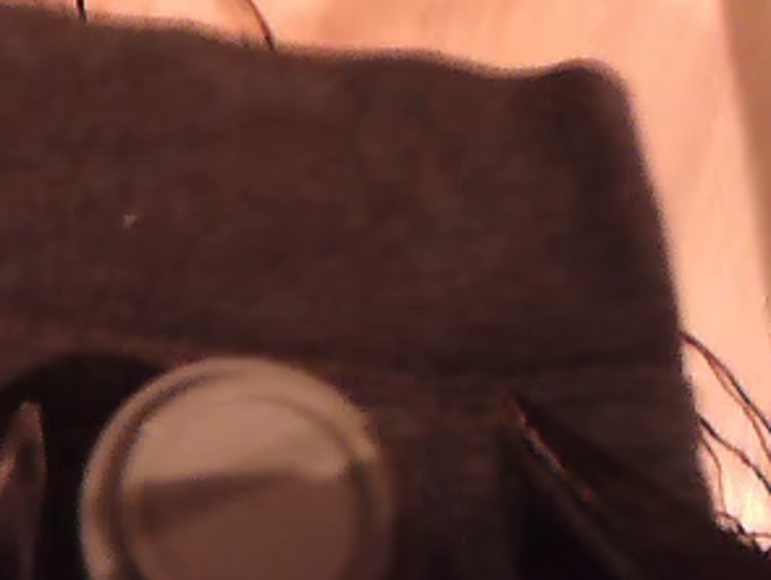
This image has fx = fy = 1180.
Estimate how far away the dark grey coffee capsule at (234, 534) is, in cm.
12.3
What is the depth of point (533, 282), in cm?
18.1
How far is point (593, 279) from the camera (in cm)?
18.1
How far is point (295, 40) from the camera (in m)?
1.18
